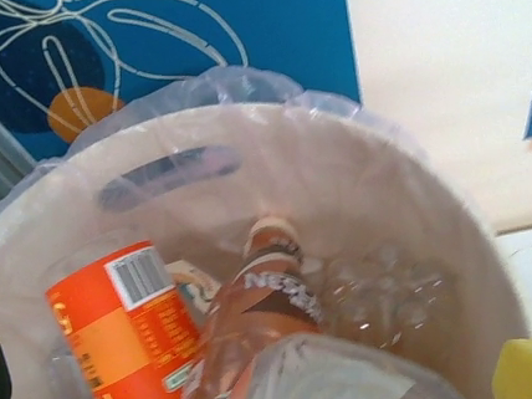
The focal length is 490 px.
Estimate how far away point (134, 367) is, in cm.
20.7
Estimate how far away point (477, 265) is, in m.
0.20
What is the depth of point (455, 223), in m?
0.21
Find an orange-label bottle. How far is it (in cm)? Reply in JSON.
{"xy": [121, 312], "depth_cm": 20.9}
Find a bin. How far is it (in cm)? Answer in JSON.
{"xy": [189, 175], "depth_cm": 30.0}
